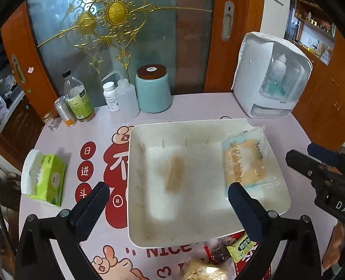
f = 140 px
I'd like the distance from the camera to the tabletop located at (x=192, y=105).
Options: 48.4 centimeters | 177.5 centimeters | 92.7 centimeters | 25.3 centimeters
48.4 centimeters
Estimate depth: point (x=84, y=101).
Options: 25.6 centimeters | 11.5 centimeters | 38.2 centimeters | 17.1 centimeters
38.2 centimeters
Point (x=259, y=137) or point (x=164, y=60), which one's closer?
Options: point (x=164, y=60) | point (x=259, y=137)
point (x=259, y=137)
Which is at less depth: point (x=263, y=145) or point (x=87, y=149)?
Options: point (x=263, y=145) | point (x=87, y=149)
point (x=263, y=145)
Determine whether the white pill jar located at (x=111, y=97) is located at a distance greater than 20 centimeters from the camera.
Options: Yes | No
Yes
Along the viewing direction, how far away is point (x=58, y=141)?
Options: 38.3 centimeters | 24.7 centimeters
38.3 centimeters
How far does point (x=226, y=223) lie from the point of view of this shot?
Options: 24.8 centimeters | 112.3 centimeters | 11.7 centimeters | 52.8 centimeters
24.8 centimeters
